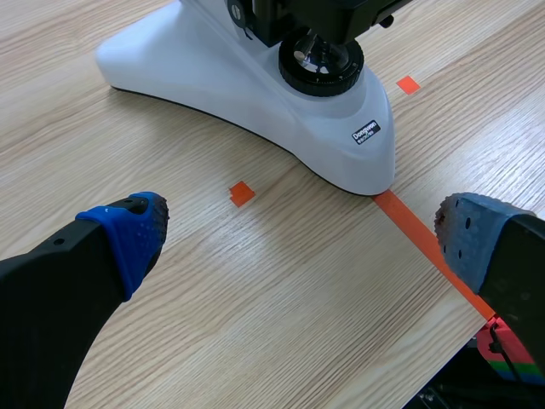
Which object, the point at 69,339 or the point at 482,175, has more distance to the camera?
Of the point at 69,339 and the point at 482,175, the more distant from the viewpoint is the point at 482,175.
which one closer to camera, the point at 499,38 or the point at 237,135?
From the camera's viewpoint, the closer of the point at 499,38 and the point at 237,135 is the point at 237,135.
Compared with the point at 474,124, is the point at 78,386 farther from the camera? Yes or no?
No
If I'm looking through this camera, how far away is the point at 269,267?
In camera coordinates, the point at 269,267 has a depth of 27.0 centimetres.
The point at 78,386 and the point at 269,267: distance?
The point at 269,267 lies at a distance from the point at 78,386 of about 16.0 centimetres.
